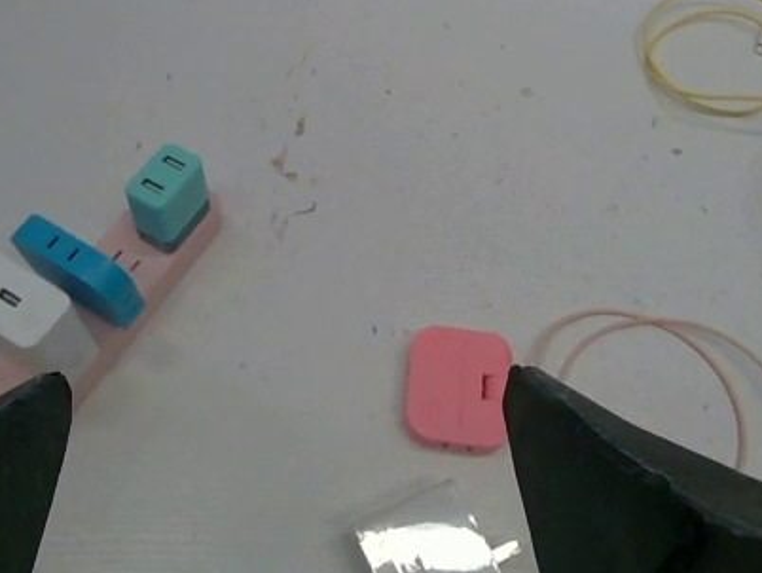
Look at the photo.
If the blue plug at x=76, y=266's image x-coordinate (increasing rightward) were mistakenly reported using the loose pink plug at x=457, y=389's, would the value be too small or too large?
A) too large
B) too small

A

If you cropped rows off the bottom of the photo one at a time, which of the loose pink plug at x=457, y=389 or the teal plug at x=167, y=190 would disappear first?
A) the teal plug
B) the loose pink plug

B

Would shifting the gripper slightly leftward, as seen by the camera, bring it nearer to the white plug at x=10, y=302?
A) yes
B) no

A

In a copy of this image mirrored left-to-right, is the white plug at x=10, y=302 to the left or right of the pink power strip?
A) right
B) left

A

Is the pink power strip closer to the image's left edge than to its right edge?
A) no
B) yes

B

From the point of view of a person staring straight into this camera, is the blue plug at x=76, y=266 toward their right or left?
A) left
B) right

B

